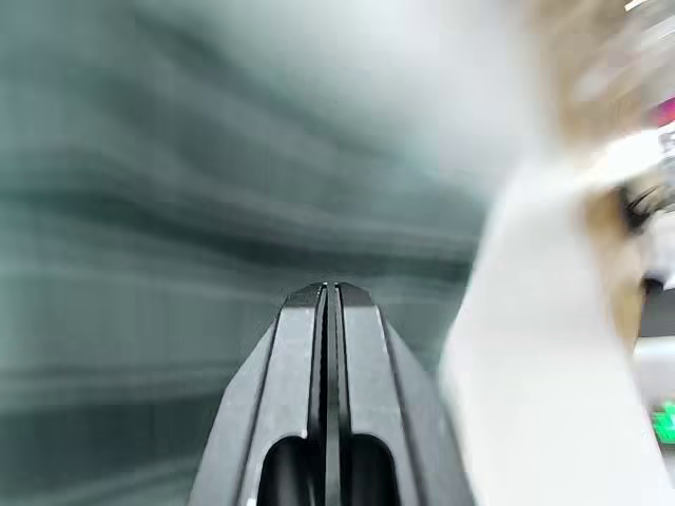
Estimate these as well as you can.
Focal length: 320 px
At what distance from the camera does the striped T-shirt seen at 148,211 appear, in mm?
About 94 millimetres.
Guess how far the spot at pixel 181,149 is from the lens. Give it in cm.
About 10.3 centimetres.
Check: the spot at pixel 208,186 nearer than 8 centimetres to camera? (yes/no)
No.
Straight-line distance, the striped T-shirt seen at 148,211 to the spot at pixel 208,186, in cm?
About 2.0 centimetres.
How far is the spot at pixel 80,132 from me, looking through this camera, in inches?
About 3.5 inches.
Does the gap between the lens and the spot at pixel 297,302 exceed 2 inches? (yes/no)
Yes.
